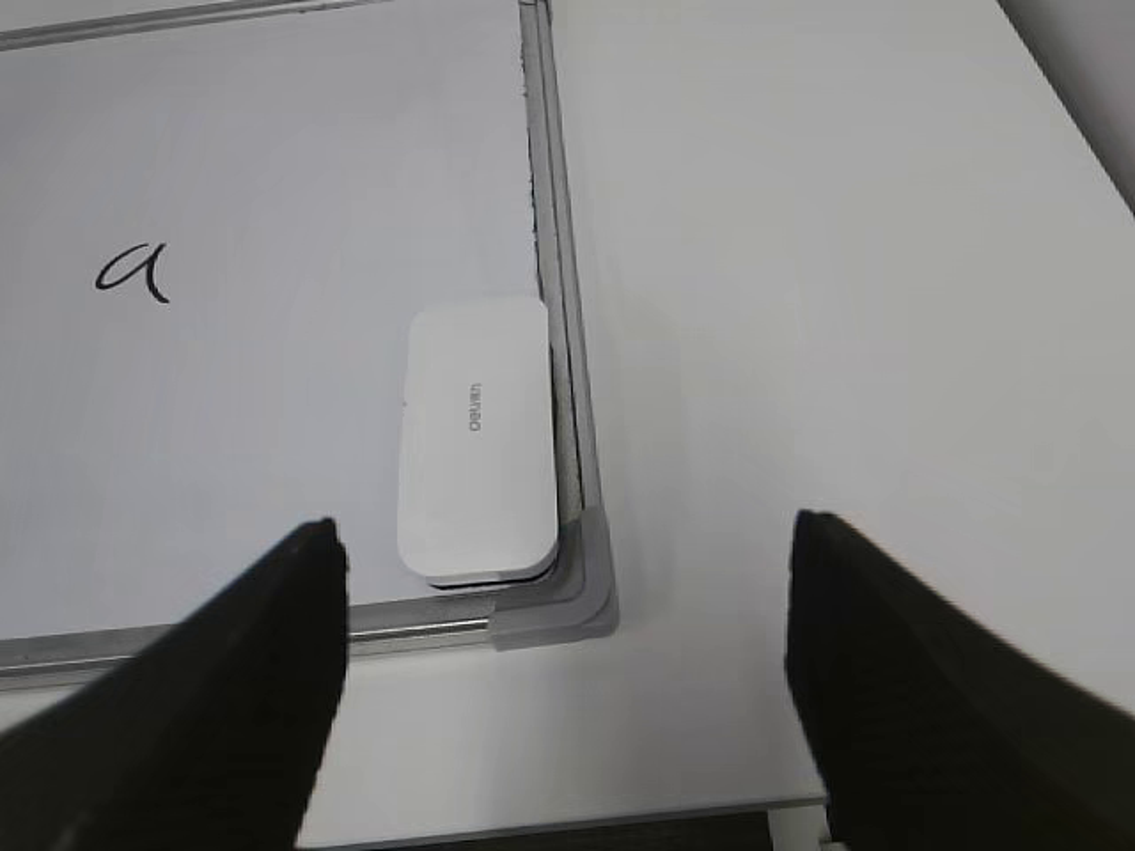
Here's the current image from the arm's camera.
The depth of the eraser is 13.5 inches.
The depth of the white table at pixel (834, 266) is 16.4 inches.
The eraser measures 2.4 inches across.
